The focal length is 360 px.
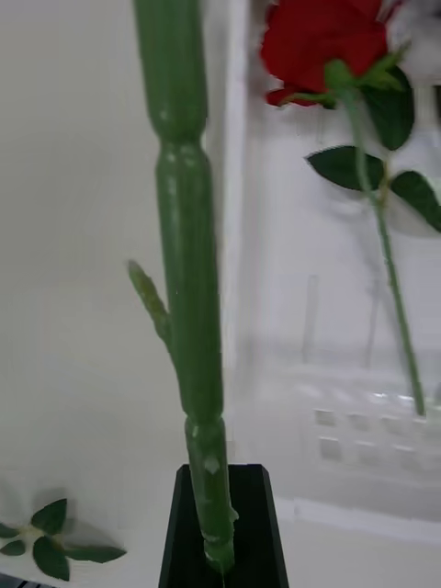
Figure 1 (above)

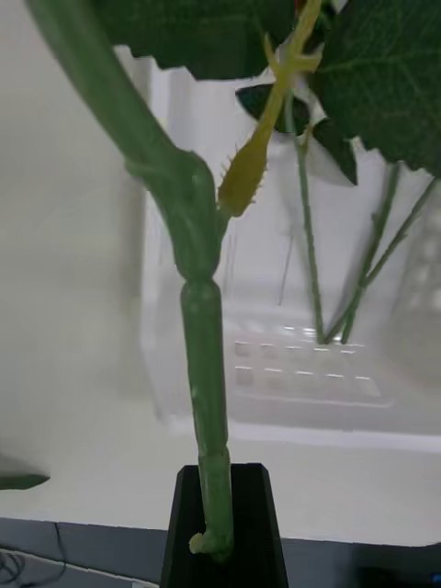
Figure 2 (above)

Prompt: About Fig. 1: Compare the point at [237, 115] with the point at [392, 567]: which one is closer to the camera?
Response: point at [237, 115]

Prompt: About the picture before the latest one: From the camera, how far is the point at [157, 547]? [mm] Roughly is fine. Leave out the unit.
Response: 370

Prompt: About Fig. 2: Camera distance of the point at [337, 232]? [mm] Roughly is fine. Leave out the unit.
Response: 305

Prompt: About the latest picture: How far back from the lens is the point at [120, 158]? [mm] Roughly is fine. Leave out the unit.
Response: 288

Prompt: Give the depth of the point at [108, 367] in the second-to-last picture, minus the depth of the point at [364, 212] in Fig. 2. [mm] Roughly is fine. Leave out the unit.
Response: 48

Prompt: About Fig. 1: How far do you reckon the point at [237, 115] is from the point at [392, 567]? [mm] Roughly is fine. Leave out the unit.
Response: 407

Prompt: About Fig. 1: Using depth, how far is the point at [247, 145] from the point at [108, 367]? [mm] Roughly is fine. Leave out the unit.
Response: 237

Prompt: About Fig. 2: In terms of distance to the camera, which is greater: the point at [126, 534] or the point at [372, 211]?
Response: point at [126, 534]

